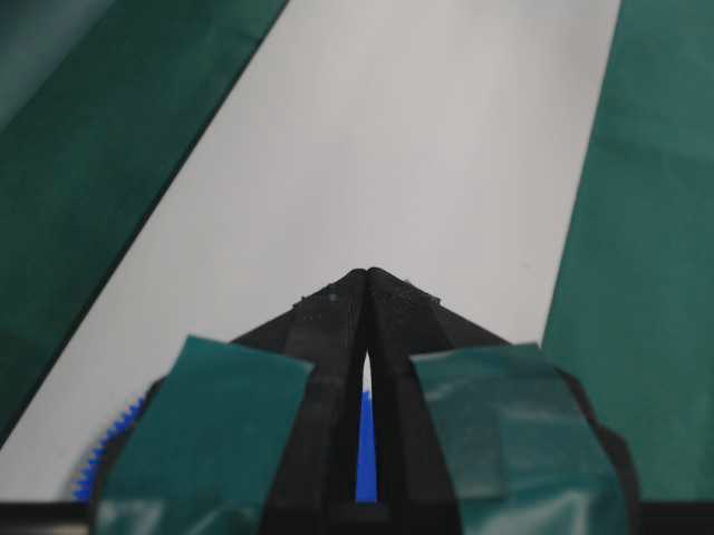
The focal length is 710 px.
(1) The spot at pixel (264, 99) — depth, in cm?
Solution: The camera is 38 cm from the spot at pixel (264, 99).
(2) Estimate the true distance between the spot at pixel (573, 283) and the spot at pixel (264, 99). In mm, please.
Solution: I'd say 184 mm.
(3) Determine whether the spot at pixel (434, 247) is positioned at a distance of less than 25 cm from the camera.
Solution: no
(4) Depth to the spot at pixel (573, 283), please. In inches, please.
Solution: About 13 in from the camera.
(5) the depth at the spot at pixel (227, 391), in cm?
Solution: About 8 cm.
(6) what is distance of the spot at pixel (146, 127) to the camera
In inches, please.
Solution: 14 in, roughly.
